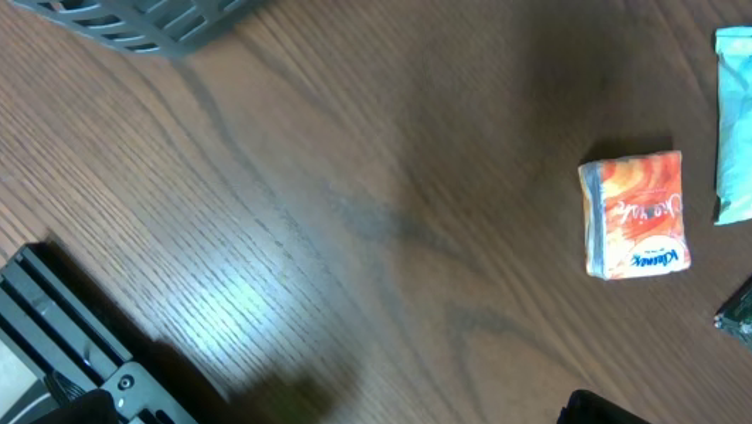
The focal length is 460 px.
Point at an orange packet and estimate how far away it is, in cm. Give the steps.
Pixel: (632, 185)
Endpoints: (628, 157), (639, 276)
Span in pixels = √((639 − 628)² + (276 − 157)²) = 120 px
Actual span ≈ 7.1 cm
Distance from the camera = focal length × actual span / span in pixels = 460 × 7.1 / 120 = 27.2 cm
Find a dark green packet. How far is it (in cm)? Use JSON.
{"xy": [751, 312], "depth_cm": 28.7}
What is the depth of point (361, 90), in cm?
30.5
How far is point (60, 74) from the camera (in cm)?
31.4
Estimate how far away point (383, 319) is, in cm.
31.5
